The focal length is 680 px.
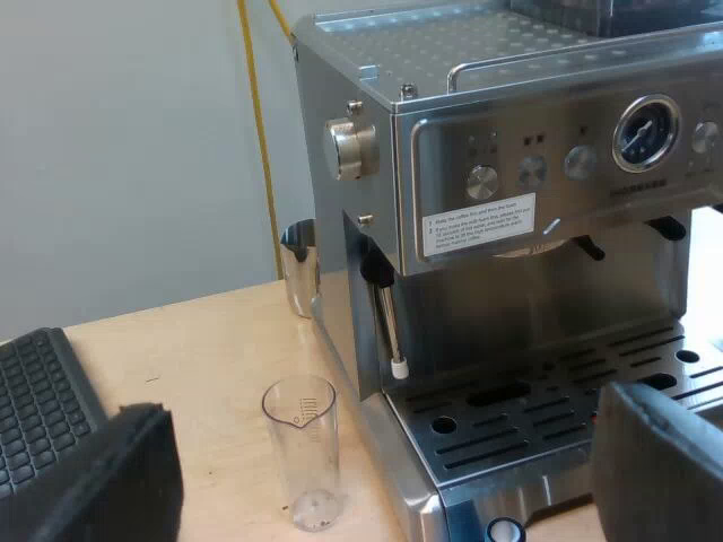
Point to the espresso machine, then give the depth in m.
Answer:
[508,169], 0.376 m

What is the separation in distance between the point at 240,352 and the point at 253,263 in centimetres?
50.1

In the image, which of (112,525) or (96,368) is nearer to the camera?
(112,525)

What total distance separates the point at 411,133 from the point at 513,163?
0.208ft

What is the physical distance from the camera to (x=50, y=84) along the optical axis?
0.968 meters

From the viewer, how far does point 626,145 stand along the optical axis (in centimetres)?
39.4

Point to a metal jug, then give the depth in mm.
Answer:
(299, 267), 745 mm

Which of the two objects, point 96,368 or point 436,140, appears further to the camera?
point 96,368

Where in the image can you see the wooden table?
(203, 350)

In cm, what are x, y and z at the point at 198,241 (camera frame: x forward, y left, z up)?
(115.0, 28.9, 7.9)

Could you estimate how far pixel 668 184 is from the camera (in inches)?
16.41

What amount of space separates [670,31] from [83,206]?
2.952 feet

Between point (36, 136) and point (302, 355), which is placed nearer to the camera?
point (302, 355)

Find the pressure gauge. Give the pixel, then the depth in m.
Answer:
(645, 132), 0.394 m

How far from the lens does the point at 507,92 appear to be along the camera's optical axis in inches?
13.92

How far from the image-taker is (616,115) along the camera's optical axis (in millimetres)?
382

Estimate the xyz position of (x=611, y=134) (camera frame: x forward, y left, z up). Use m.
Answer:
(0.387, -0.135, 0.086)

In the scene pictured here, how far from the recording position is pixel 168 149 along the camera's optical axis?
107.0 centimetres

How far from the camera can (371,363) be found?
55.4 cm

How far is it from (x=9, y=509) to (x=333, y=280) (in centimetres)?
49.6

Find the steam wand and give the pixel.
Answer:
(388, 322)

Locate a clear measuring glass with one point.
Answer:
[301,452]

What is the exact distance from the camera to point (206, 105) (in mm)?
1065
